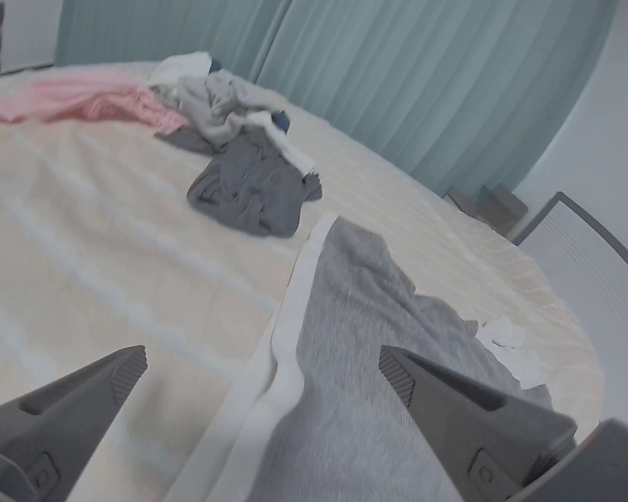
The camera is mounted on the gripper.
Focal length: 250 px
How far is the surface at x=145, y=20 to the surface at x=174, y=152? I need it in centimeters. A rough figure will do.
roughly 146 cm

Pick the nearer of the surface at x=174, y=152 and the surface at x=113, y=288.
the surface at x=113, y=288

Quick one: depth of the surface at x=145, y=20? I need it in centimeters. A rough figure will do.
roughly 87 cm

